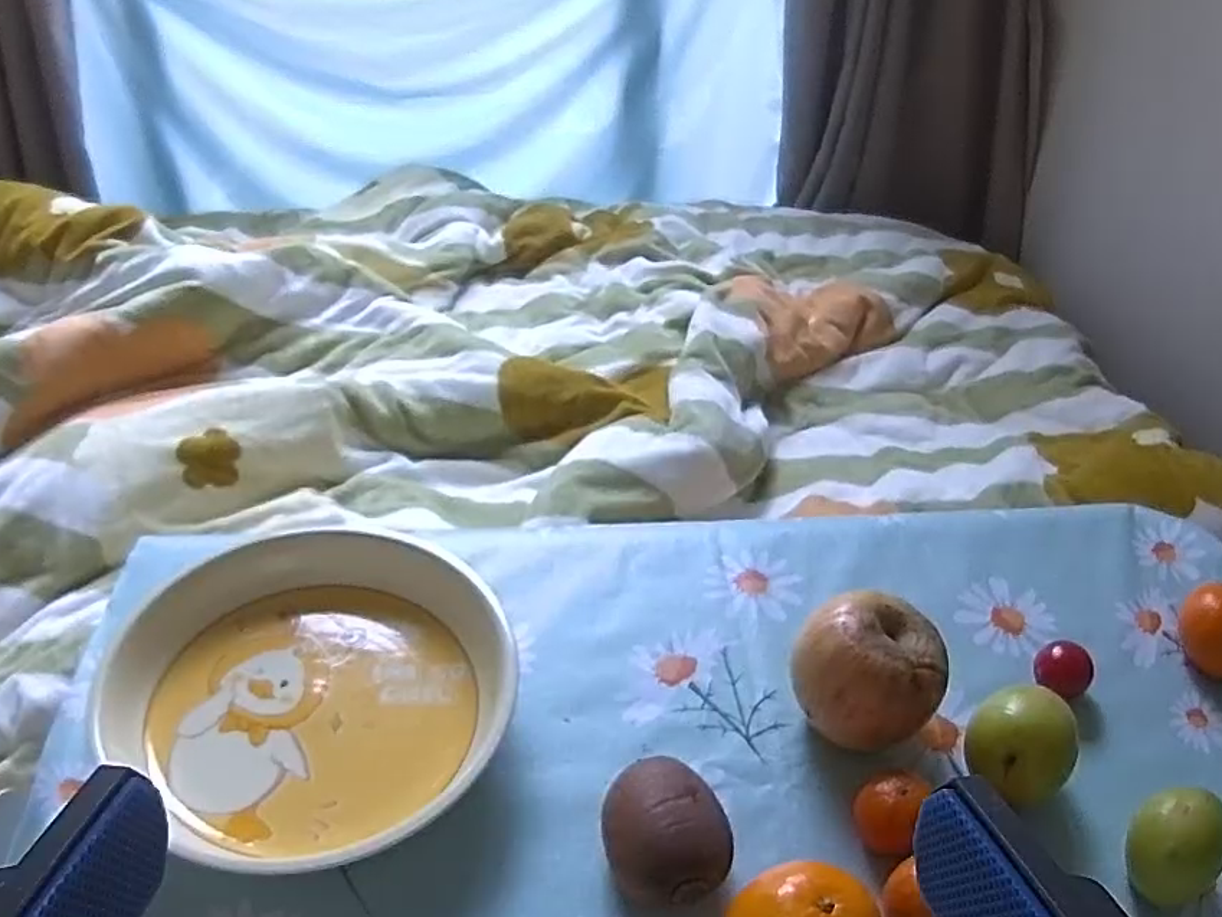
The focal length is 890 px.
Operator: Which way across the photo must the bowl at [419, 573] be dragged so that it reaches the kiwi at [667, 834]? Answer right or left. Format: JSON
Robot: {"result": "right"}
Operator: With the kiwi at [667, 834] as the fixed target, is the bowl at [419, 573] moved down or up in the image? Format: JSON
Robot: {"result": "down"}
Operator: I'm curious, is the kiwi at [667, 834] narrower than 30 mm? Format: JSON
Robot: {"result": false}
